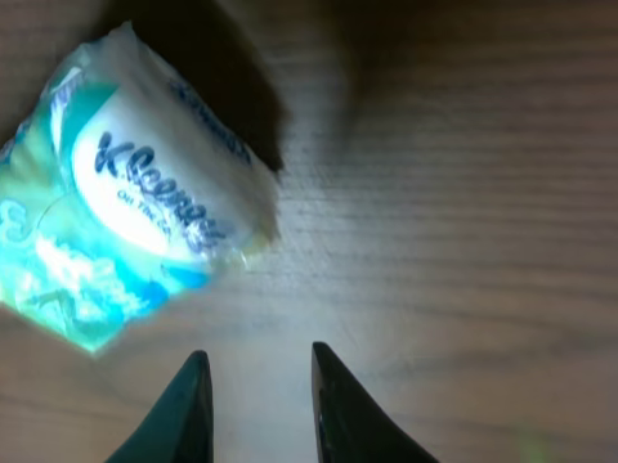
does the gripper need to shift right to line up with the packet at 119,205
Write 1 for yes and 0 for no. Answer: 0
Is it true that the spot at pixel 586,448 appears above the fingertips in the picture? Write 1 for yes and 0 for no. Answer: 0
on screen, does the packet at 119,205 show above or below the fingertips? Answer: above
